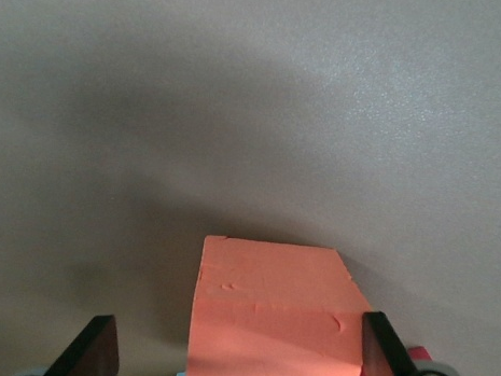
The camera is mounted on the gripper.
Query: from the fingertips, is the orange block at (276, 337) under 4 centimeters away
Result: yep
